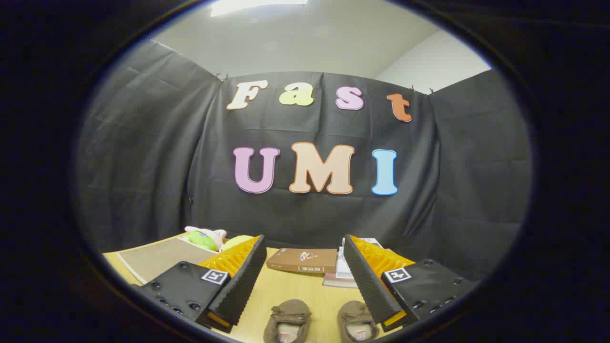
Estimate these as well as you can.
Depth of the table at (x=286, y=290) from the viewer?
372 mm
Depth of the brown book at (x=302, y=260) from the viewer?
526 mm
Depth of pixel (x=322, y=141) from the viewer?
916 mm
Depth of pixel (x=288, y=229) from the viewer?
888 mm
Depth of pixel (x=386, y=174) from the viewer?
856 mm
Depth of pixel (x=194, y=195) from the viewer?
872 mm
